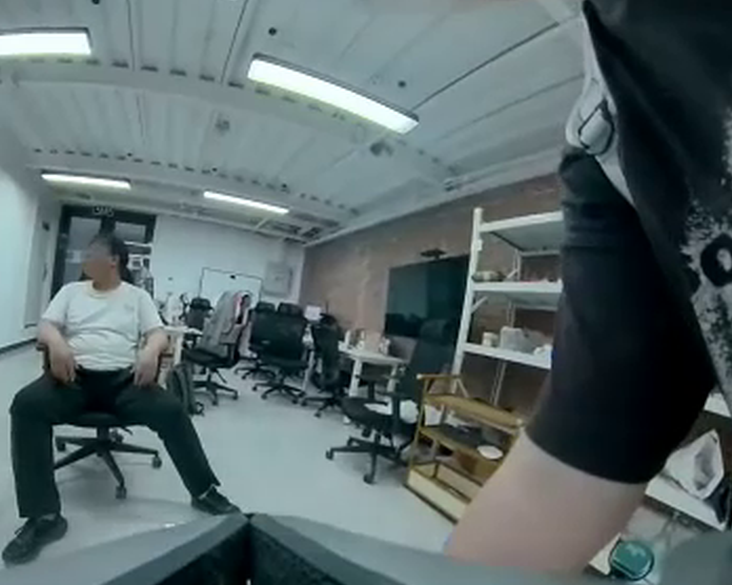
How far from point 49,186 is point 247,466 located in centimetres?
520.0

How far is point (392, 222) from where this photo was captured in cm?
404.3

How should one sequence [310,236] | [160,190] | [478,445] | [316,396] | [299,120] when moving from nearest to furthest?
[478,445] < [299,120] < [316,396] < [160,190] < [310,236]

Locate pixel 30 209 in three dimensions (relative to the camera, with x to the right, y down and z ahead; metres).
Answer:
(-4.401, -1.497, 2.815)

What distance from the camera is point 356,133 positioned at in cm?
296.6

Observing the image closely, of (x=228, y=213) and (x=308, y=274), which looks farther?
(x=308, y=274)

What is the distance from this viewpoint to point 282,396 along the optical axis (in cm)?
312.8

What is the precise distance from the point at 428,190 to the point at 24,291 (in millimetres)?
5420

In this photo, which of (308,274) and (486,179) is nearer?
(486,179)

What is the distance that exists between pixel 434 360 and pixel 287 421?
1272mm

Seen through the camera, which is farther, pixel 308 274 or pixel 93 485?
pixel 308 274

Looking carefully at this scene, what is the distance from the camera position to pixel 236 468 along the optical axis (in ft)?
5.013

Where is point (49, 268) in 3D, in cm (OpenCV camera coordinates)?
(-477.3, -67.1, 337.2)

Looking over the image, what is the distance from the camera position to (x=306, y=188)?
4522mm

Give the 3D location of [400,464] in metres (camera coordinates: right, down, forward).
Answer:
(0.303, 1.166, 2.081)

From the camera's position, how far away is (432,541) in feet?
4.408

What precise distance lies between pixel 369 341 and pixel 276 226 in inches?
105.32

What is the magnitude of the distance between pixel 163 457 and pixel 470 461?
1.869 meters

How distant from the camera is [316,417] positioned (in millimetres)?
2712

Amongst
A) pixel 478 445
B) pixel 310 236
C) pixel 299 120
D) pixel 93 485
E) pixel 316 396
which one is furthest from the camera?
pixel 310 236

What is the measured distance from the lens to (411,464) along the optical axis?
1922 mm

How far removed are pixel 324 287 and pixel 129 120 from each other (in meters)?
3.420

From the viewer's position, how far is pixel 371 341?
3315mm
